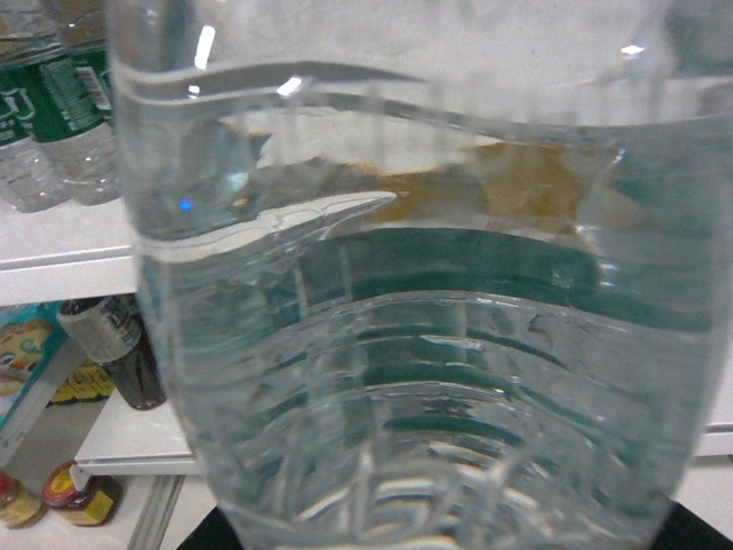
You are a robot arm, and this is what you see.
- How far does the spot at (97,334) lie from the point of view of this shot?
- 51.8 centimetres
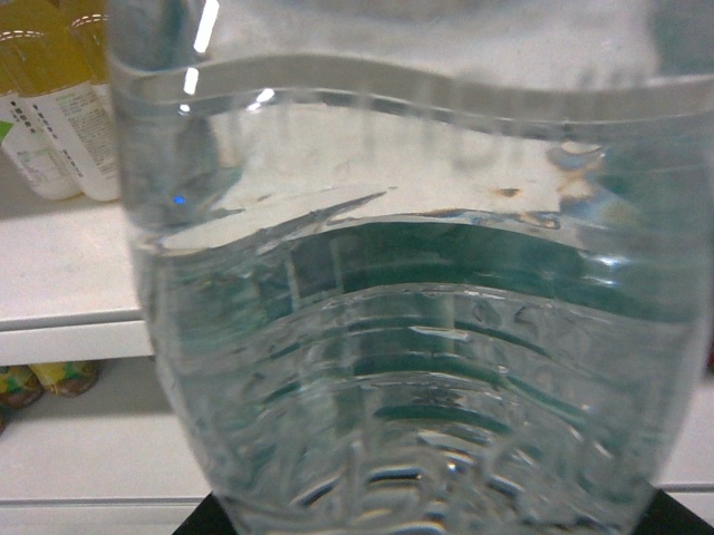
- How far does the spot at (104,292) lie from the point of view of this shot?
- 30.6 centimetres
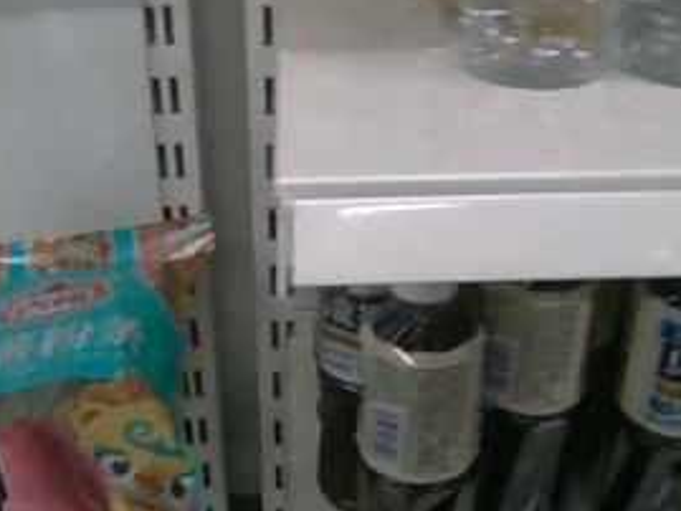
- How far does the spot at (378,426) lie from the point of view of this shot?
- 49.3 centimetres
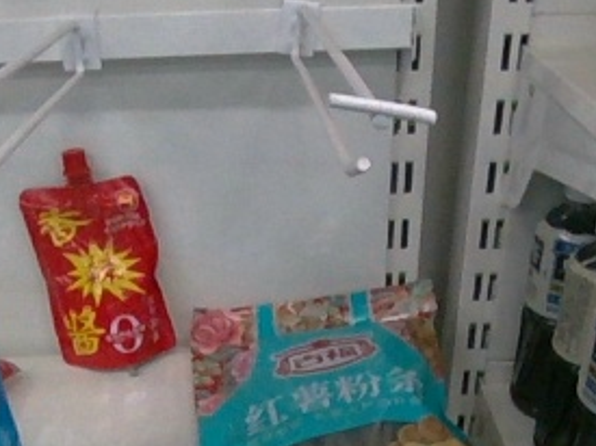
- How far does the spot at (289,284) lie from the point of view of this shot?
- 72.8 centimetres
